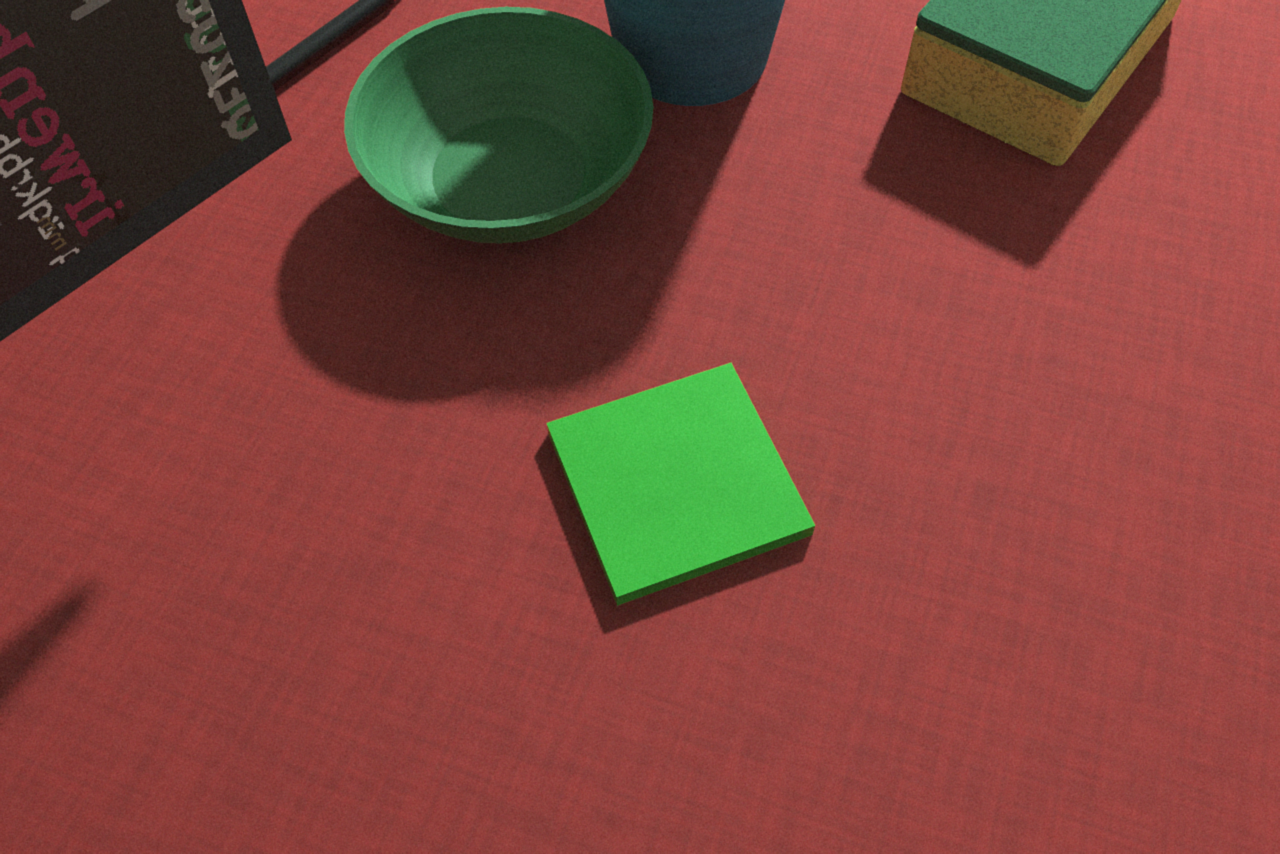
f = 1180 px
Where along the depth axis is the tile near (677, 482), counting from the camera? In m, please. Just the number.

0.375

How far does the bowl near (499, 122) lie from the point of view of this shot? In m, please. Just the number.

0.462

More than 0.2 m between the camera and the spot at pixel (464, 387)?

yes

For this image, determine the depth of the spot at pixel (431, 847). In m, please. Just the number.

0.324

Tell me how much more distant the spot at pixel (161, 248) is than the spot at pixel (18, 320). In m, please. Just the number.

0.120

